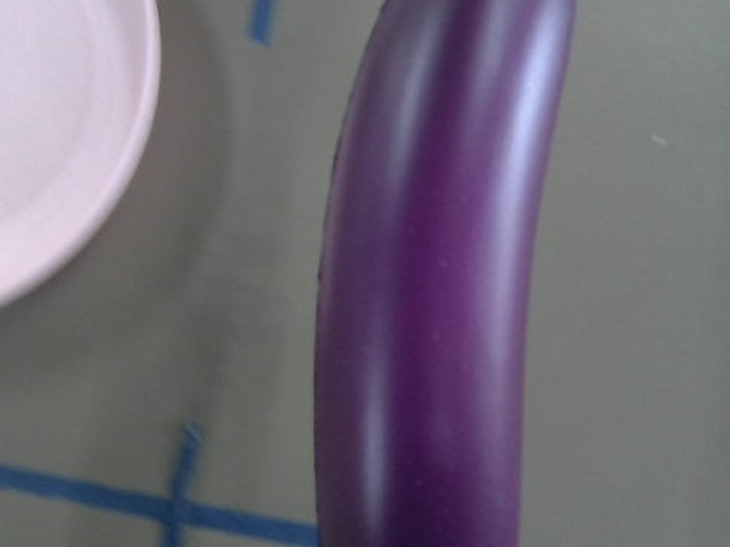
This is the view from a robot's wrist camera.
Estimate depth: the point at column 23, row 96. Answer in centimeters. 31.3 centimeters, roughly.
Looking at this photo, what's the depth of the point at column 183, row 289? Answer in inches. Roughly 12.3 inches from the viewpoint.
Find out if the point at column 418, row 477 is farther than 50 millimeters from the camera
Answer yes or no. yes
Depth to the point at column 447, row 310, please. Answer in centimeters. That's 11.2 centimeters.
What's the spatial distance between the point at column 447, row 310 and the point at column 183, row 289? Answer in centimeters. Somewhere around 22.2 centimeters.
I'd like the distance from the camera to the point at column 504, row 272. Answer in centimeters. I'd estimate 11.5 centimeters.
